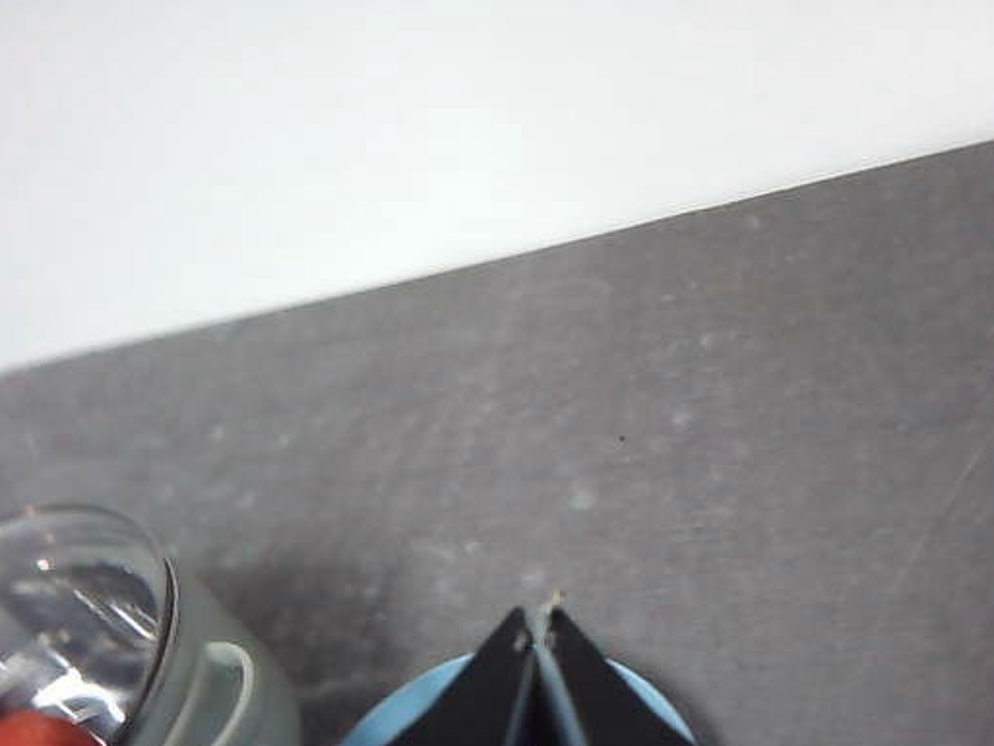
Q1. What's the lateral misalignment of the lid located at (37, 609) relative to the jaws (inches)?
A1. left 10.2

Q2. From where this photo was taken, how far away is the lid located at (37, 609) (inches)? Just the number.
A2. 18.0

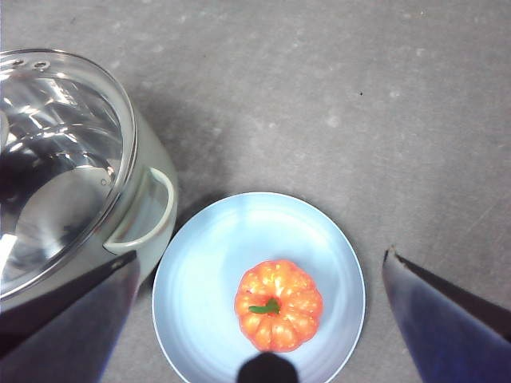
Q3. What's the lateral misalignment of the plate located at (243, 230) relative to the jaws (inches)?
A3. left 0.7

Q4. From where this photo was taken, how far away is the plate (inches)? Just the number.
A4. 15.2

